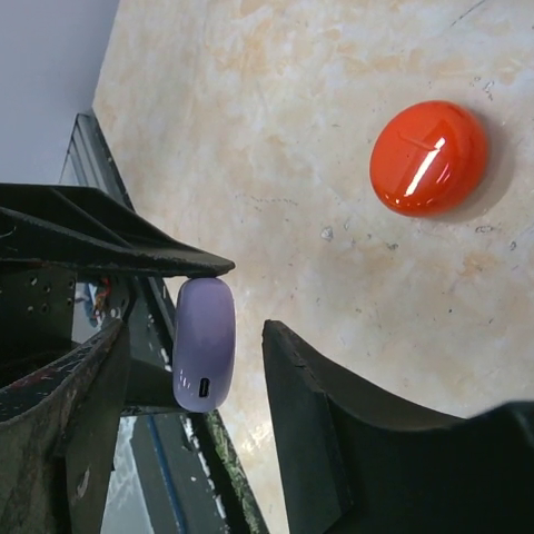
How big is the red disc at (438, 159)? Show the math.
Real span ≈ 4.7 cm
Edges: (371, 159), (486, 159)
Span in pixels = 486 − 371 = 115 px
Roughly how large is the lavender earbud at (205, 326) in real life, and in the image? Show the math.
Real span ≈ 4.4 cm
Edges: (199, 412), (209, 279)
Span in pixels = √((209 − 199)² + (412 − 279)²) = 133 px
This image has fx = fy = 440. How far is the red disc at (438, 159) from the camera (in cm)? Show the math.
Depth = focal length × real span / span in pixels = 440 × 4.7 / 115 = 18.0 cm
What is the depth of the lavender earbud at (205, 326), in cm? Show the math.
Depth = focal length × real span / span in pixels = 440 × 4.4 / 133 = 14.6 cm
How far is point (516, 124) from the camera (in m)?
0.168
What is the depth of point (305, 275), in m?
0.262
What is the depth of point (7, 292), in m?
0.173
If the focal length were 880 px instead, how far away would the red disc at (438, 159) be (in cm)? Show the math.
Depth = focal length × real span / span in pixels = 880 × 4.7 / 115 = 36.0 cm
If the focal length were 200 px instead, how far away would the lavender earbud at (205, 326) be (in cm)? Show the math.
Depth = focal length × real span / span in pixels = 200 × 4.4 / 133 = 6.6 cm
